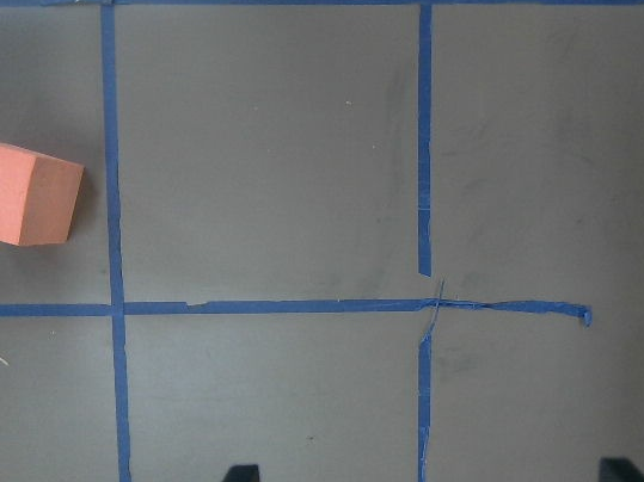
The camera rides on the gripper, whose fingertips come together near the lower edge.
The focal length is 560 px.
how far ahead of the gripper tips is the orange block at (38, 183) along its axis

9.1 inches

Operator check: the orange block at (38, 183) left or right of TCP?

left

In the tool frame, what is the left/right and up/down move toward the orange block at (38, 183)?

10.0 inches left; 3.9 inches up

